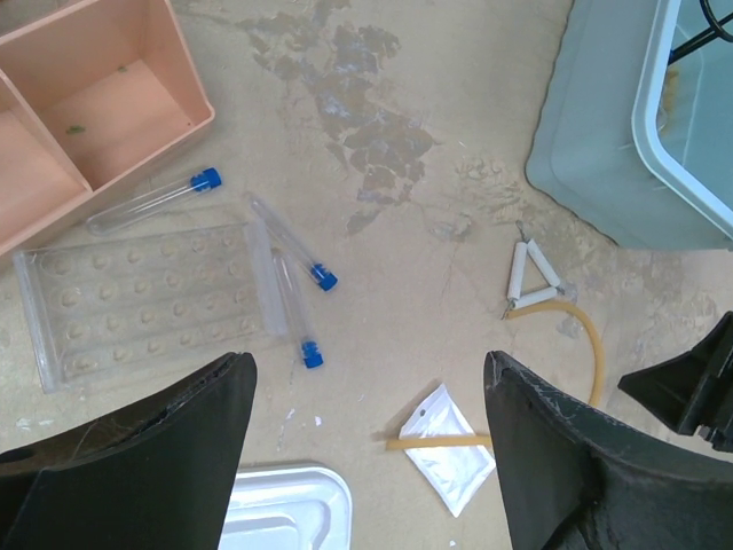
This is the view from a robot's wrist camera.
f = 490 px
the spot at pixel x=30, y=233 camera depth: 25.6 centimeters.
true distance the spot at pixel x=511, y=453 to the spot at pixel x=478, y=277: 32.6 centimeters.
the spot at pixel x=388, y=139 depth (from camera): 40.0 centimeters.
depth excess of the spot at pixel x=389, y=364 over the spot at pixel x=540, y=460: 29.5 centimeters.
